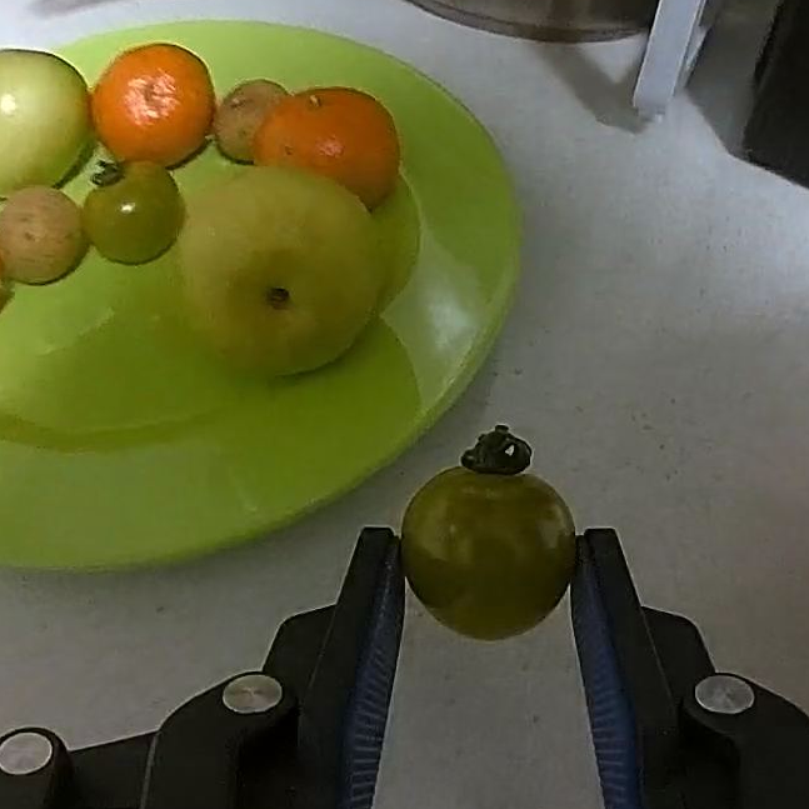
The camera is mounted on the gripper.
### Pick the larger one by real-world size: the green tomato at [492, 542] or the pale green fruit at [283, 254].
The pale green fruit.

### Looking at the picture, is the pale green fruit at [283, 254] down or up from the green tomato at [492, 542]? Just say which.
Up.

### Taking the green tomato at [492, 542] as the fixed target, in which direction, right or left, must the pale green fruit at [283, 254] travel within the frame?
Right.

